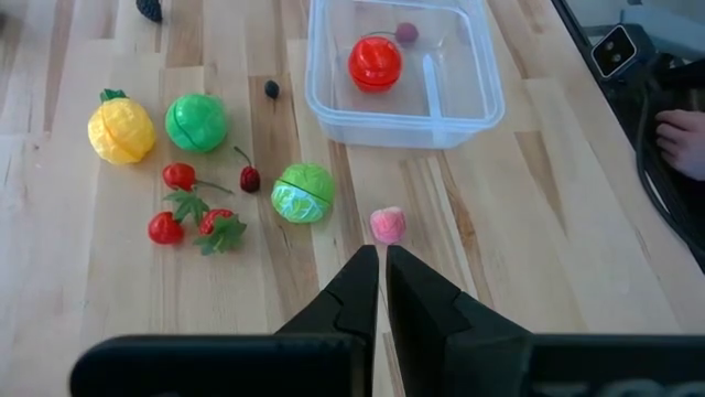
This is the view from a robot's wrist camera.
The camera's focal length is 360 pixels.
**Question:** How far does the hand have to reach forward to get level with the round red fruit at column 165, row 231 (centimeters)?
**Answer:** 16.2 cm

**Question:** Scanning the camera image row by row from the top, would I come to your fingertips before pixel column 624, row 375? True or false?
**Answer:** true

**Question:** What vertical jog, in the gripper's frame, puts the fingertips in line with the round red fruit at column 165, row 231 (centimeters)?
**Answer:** down 6.3 cm

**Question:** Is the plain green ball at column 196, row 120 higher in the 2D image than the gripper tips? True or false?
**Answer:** true

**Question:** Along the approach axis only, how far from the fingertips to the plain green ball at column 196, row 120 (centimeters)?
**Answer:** 20.9 cm

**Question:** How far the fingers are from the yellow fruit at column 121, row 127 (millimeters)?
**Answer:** 281 mm

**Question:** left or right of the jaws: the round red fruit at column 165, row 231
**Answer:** left

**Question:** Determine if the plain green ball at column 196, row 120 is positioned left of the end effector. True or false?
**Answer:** true

